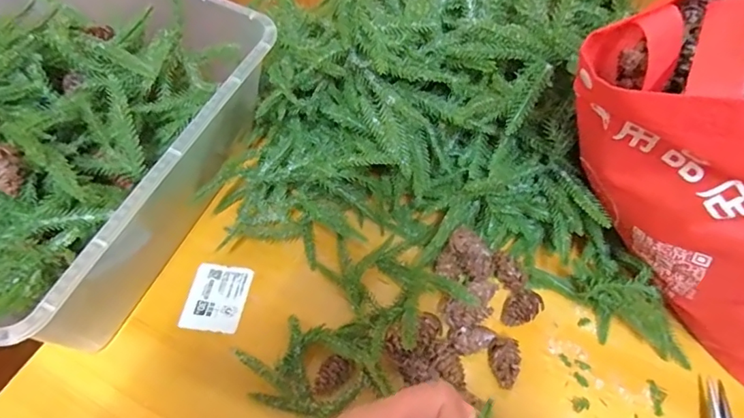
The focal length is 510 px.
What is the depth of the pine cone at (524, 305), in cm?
40.1
